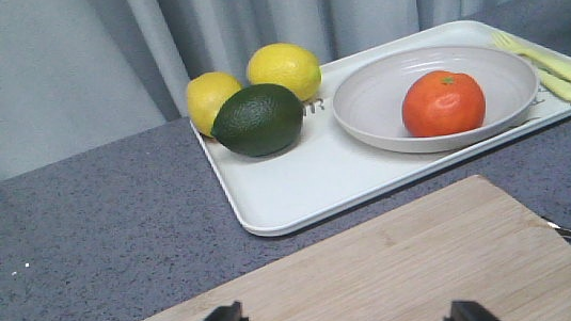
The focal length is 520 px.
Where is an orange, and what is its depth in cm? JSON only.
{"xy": [444, 103], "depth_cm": 43.0}
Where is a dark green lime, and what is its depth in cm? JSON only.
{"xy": [257, 123], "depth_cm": 46.7}
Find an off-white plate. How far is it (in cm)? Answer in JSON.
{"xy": [368, 98], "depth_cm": 56.8}
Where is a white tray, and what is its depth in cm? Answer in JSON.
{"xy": [281, 194], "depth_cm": 45.4}
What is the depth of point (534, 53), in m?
0.562
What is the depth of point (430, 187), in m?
0.435
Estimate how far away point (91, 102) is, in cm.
55.7
